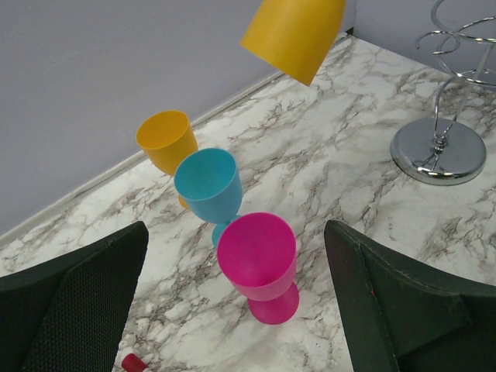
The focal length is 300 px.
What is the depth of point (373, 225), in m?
0.477
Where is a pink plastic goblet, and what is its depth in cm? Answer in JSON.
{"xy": [257, 246], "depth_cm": 36.3}
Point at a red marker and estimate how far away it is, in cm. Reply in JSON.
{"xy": [135, 360], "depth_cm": 40.5}
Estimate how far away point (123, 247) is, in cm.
12.0
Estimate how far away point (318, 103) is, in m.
0.671
